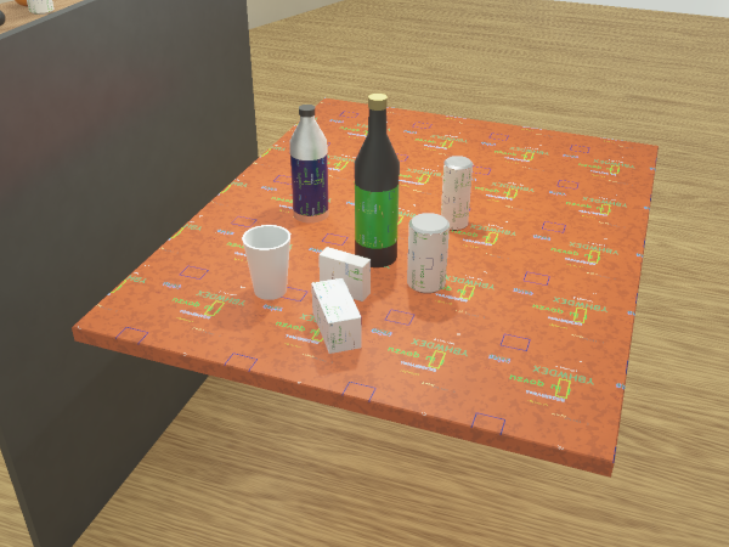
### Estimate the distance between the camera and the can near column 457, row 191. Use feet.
4.8 feet

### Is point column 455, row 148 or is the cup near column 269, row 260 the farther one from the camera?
point column 455, row 148

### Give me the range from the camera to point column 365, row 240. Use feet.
4.6 feet

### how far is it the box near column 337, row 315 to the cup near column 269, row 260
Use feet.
0.5 feet

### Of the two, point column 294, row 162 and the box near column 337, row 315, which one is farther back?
point column 294, row 162

